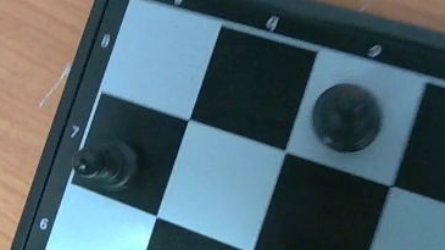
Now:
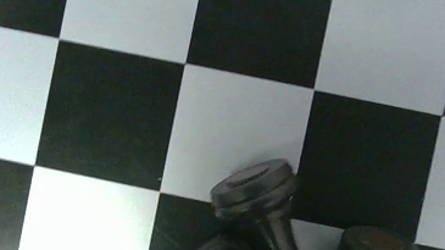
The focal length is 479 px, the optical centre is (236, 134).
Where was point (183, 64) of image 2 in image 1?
out of view
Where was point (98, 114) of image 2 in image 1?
out of view
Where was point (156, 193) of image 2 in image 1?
out of view
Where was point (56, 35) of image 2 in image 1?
out of view
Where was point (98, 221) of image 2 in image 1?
out of view
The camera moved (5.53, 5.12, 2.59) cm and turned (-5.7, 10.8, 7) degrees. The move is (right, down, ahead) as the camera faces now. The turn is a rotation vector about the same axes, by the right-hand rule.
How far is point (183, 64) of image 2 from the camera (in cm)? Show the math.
In image 1: out of view, so can't triangulate
Depth ≈ 11.5 cm
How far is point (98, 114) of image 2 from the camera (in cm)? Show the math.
In image 1: out of view, so can't triangulate
Depth ≈ 11.6 cm
